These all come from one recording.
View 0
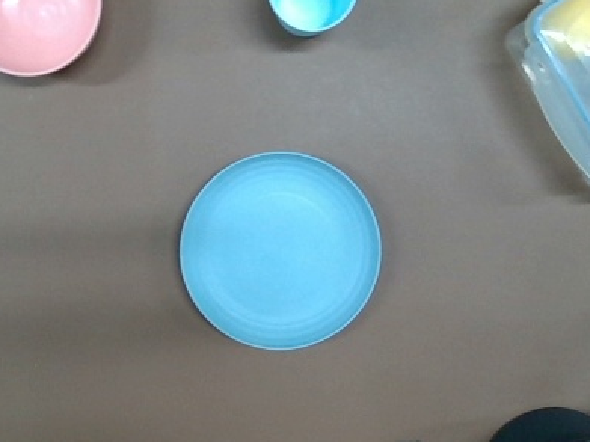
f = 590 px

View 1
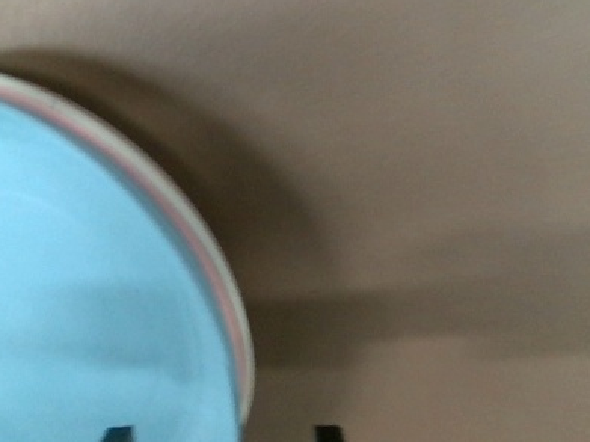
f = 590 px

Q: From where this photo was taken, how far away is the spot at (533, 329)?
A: Approximately 19.7 cm
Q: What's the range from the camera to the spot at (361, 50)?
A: Approximately 17.0 cm
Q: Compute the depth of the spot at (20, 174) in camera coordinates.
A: Approximately 18.3 cm
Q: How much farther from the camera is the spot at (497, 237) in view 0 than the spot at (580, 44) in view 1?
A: 45.7 cm
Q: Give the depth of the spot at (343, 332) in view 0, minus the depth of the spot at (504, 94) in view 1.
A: 45.0 cm
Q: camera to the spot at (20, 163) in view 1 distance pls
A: Approximately 18.1 cm
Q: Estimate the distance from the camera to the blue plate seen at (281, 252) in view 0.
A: Approximately 59.8 cm
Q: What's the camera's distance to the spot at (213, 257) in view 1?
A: Approximately 17.6 cm
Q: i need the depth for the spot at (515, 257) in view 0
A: Approximately 61.8 cm
